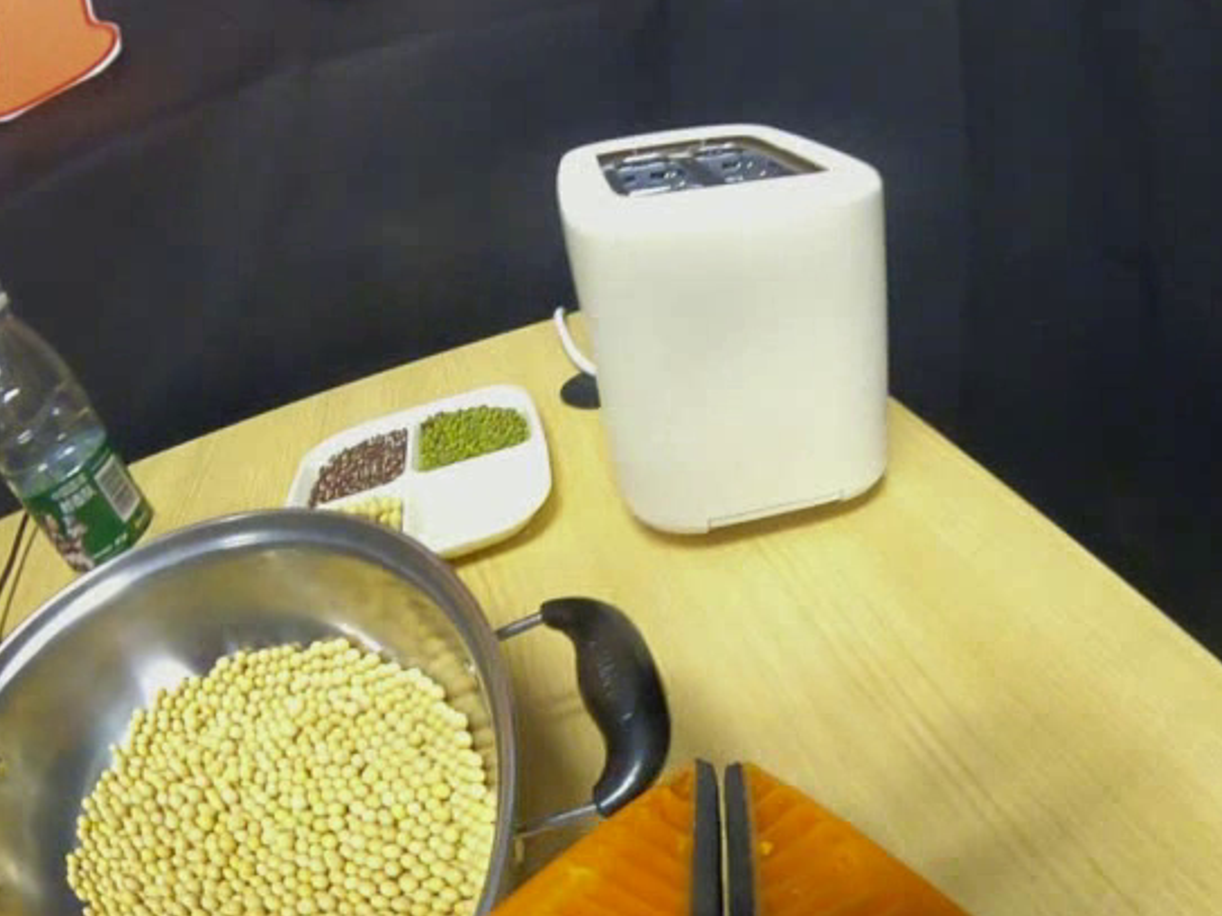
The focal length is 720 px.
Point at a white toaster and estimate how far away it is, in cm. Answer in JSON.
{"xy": [721, 214], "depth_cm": 22.3}
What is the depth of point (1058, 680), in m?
0.212
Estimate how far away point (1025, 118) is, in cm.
57.7
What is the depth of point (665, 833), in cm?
11.0
